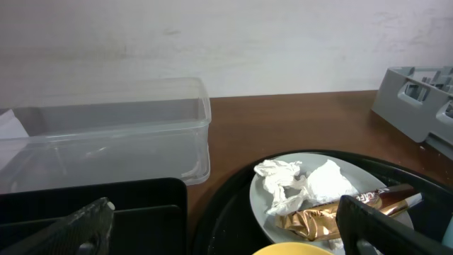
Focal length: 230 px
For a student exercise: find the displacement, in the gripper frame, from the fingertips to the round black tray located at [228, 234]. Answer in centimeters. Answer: right 0.2, down 15.9 and forward 11.7
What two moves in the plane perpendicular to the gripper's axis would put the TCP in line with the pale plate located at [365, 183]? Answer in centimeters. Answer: right 19.8 and down 14.2
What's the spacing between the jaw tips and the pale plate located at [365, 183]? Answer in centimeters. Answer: 30.8
